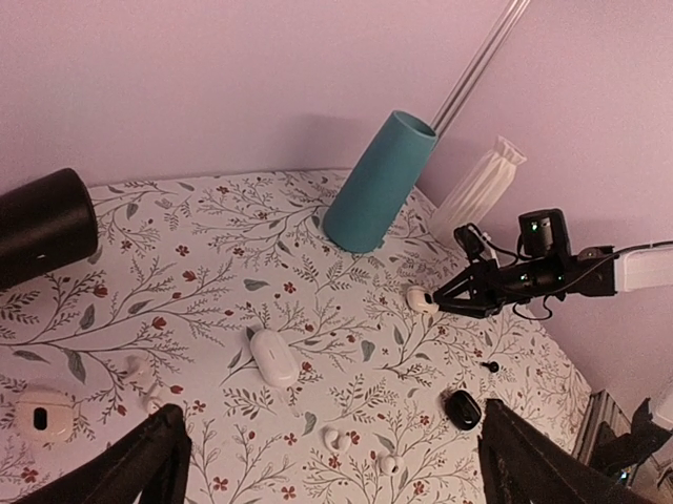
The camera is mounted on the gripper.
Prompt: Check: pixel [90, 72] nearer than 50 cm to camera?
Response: Yes.

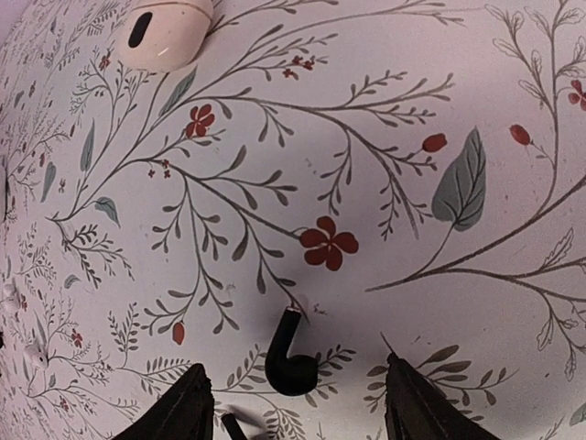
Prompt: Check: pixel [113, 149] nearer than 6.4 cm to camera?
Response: No.

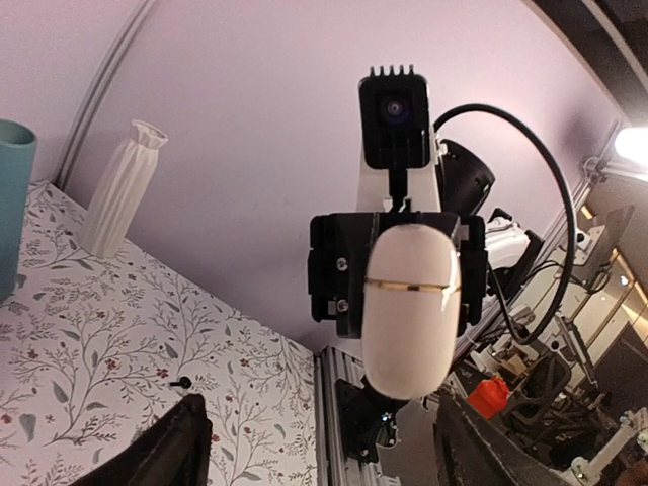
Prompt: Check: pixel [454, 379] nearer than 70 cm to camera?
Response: No.

